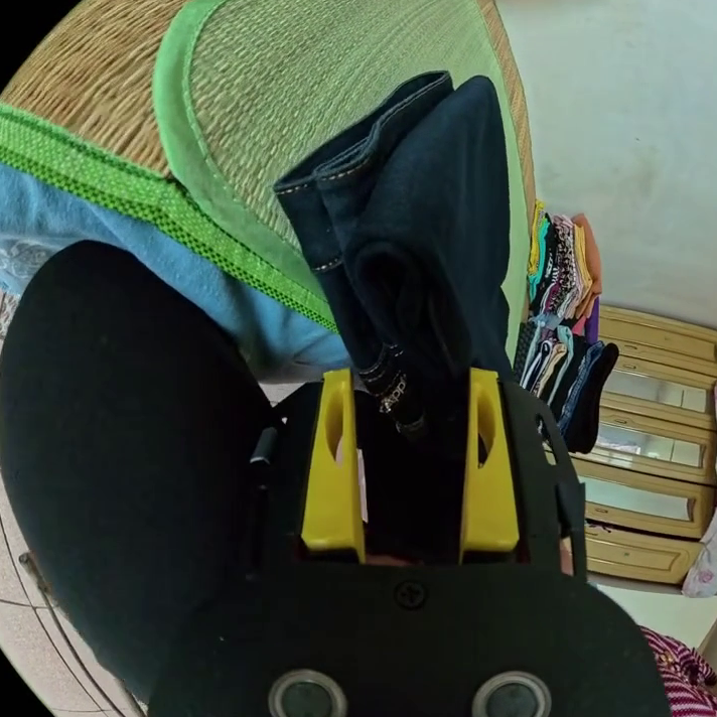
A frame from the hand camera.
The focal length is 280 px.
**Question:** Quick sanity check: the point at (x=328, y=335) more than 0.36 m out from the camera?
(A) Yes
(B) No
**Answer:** B

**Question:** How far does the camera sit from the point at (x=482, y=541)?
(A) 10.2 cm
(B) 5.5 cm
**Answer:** B

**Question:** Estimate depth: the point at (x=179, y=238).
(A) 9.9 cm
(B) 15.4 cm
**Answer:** A

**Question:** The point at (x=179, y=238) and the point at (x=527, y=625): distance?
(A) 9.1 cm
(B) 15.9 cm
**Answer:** B

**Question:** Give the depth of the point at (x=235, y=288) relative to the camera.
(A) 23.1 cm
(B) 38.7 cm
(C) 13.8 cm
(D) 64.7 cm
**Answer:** C

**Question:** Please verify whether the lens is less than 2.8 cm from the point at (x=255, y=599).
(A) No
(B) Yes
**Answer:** A

